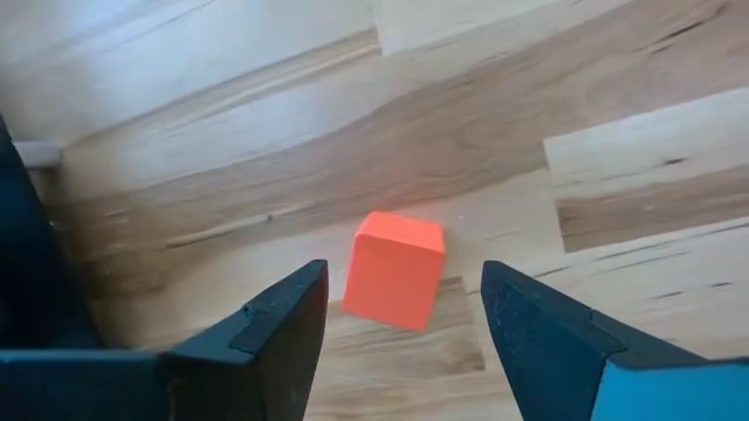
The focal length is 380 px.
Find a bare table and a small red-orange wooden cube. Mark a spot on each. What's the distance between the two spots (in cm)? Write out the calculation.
Bare table: at (585, 105), depth ≈ 13.1 cm
Small red-orange wooden cube: at (396, 268), depth ≈ 12.4 cm
Gap in the image plane ≈ 8.6 cm
Depth gap = 13.1 - 12.4 = 0.7 cm
Distance = √(gap in the image plane² + depth gap²) = √(8.6² + 0.7²) = 8.6 cm
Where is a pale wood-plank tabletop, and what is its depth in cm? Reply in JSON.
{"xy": [609, 176], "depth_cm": 13.5}
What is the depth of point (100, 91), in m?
0.157
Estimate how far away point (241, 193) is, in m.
0.158
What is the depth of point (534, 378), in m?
0.081
